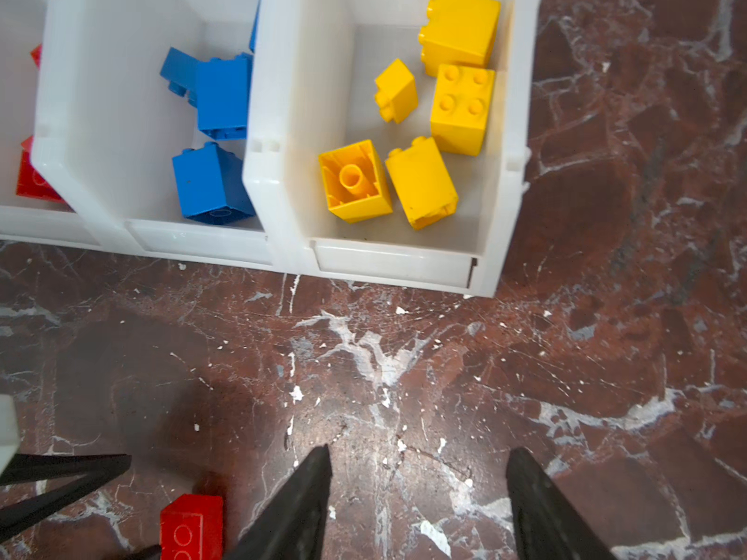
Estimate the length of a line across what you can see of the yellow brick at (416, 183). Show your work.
True span ≈ 3.2 cm
Edge pixels: (396, 192), (447, 171)
Span in the image = √((447 - 396)² + (192 - 171)²) = 55 px
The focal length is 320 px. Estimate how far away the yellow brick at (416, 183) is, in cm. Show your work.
Distance = focal length × true span / span in the image = 320 × 3.2 / 55 = 18.6 cm
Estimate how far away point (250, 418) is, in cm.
23.3
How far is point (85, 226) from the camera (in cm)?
20.4
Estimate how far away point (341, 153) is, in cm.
18.2
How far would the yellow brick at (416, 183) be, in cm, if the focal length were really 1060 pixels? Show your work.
Distance = focal length × true span / span in the image = 1060 × 3.2 / 55 = 61.7 cm
